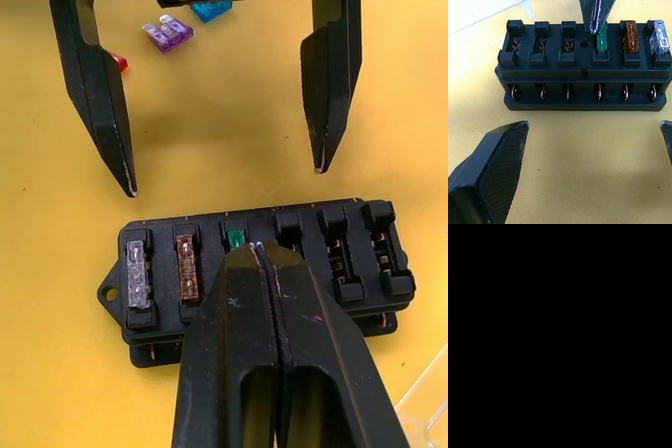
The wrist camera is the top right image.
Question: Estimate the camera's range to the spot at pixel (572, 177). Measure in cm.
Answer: 10.0 cm.

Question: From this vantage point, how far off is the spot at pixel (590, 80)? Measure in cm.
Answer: 10.0 cm.

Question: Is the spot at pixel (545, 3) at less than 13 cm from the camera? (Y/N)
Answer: N.

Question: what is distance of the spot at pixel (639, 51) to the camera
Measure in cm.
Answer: 9.9 cm.

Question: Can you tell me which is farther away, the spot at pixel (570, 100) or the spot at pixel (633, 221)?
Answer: The spot at pixel (570, 100).

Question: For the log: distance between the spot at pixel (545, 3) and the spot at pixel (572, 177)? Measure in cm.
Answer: 14.5 cm.

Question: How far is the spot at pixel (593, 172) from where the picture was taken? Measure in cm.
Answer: 10.0 cm.

